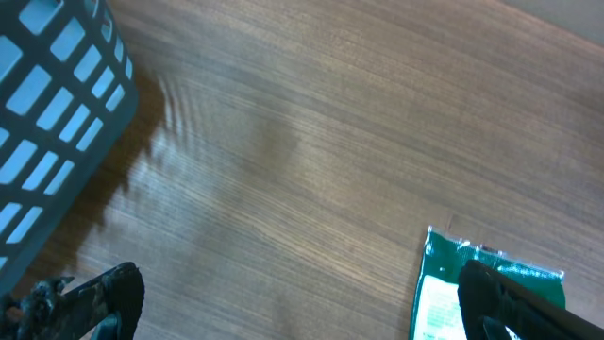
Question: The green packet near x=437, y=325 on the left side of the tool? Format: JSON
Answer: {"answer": false}

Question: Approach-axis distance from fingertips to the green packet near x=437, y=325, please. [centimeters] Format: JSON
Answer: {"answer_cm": 10.2}

